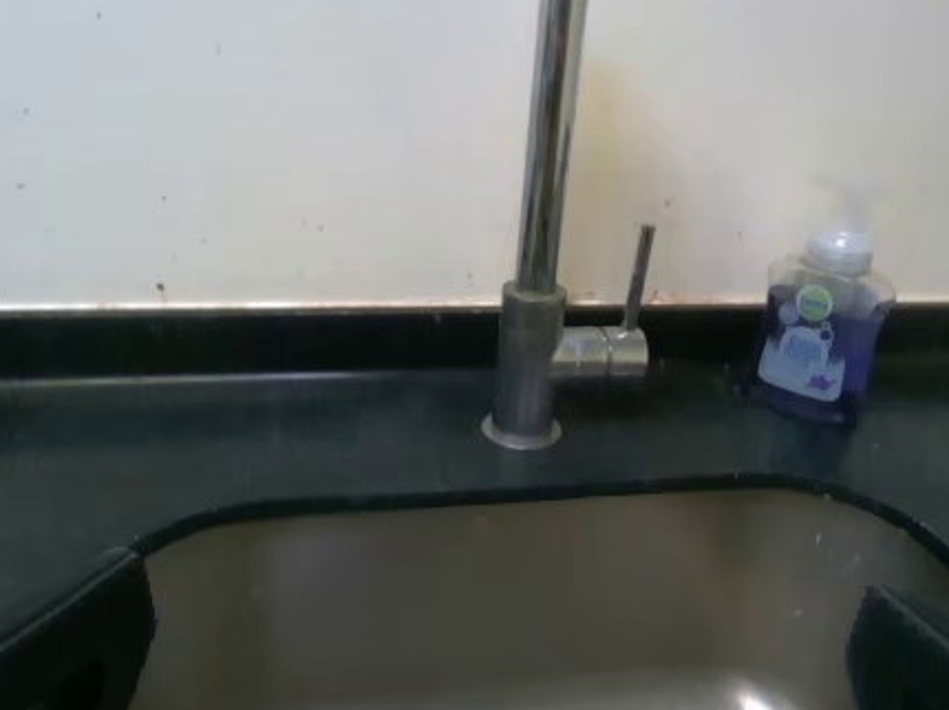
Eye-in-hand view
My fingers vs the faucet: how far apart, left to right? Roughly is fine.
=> Roughly 0.02 m to the right.
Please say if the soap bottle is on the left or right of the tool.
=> Going by the photo, right.
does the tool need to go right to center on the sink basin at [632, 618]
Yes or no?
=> yes
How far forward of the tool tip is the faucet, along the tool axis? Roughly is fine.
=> Around 0.30 m forward.
